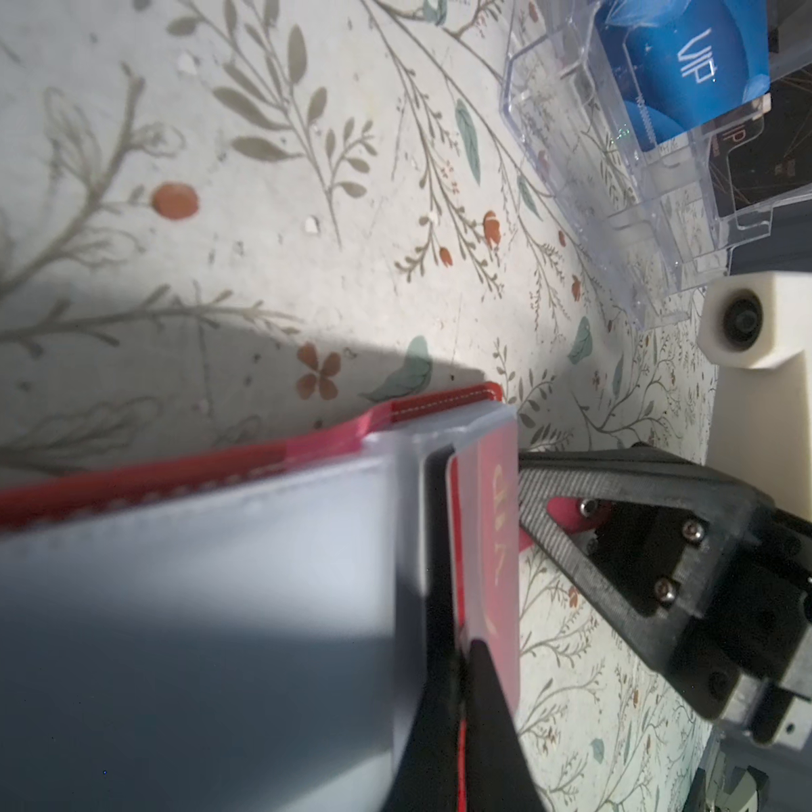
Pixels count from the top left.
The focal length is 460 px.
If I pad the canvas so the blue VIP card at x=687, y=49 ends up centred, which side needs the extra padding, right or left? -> Right
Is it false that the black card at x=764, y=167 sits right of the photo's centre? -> No
